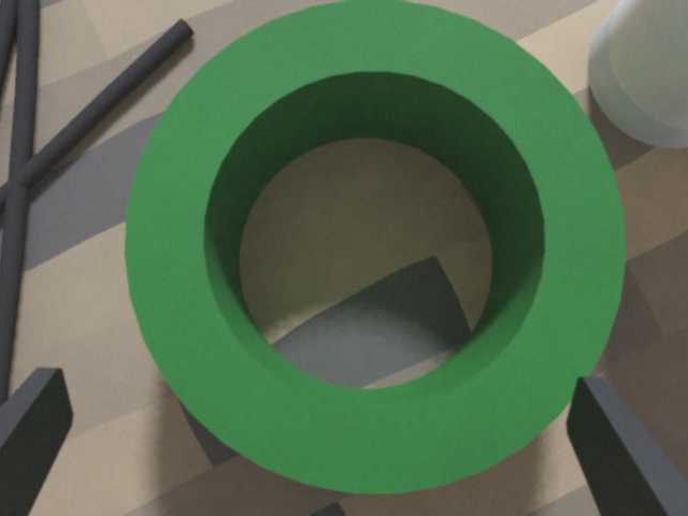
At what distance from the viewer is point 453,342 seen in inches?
7.09

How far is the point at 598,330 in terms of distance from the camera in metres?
0.13

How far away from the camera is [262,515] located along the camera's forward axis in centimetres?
17.4

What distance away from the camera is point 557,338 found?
0.435ft

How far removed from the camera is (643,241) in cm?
18.4

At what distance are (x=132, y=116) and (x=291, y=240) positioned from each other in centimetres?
6.3

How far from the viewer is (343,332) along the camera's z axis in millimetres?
180

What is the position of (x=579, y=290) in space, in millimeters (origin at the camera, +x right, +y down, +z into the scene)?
(52, 7, 134)

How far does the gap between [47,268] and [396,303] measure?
10.5 cm

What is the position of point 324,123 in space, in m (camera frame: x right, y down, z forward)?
(-0.006, -0.037, 0.169)

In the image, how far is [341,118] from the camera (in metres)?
0.17

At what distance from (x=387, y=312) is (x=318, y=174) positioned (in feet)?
0.15

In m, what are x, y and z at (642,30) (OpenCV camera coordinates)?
(0.076, -0.058, 0.157)

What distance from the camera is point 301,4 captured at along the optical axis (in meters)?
0.19

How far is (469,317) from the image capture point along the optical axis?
0.18 metres

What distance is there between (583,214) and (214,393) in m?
0.09

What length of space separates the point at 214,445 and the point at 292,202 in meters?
0.07
